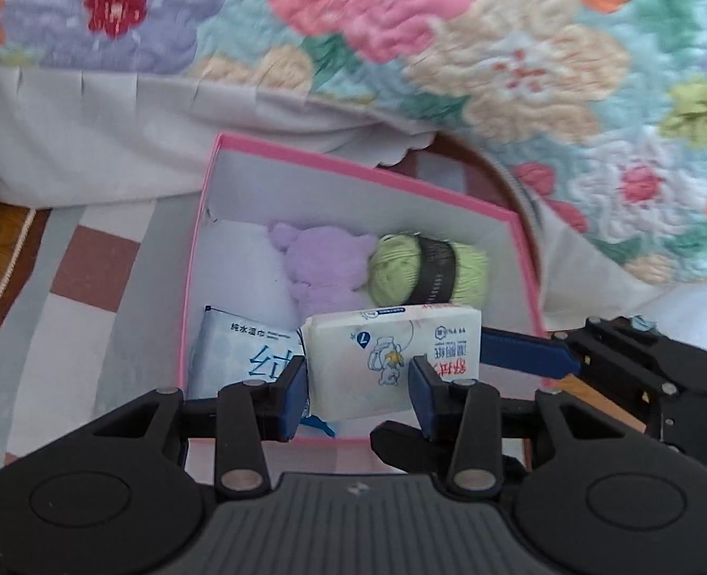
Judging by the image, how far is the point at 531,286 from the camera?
33.6 cm

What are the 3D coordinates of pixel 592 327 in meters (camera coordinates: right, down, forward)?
(0.118, 0.021, 0.170)

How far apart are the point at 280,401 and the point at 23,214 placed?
1.098 ft

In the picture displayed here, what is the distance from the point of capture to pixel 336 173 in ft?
0.992

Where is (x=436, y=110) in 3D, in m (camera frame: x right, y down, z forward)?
(0.071, -0.150, 0.308)

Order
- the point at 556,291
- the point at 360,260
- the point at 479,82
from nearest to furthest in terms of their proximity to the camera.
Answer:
the point at 479,82 < the point at 360,260 < the point at 556,291

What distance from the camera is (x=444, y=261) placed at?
344mm

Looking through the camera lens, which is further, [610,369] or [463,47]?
[463,47]

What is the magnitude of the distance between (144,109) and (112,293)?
0.150 meters

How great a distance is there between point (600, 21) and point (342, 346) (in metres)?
0.257

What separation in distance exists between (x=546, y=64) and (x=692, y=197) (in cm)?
18.9

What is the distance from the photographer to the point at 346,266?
344 millimetres

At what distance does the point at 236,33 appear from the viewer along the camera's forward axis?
0.820 ft

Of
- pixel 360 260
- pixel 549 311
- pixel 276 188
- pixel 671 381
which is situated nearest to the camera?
pixel 671 381

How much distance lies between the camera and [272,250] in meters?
0.357

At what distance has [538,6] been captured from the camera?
0.188 metres

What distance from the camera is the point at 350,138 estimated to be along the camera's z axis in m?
0.386

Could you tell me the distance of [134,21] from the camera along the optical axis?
197 millimetres

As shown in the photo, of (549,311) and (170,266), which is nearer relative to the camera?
(170,266)

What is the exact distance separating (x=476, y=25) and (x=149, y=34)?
0.231 metres

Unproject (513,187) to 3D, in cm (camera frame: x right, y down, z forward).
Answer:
(15.6, -9.6, 35.6)

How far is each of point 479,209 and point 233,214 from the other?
22.6 centimetres

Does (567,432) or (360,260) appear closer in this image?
(567,432)
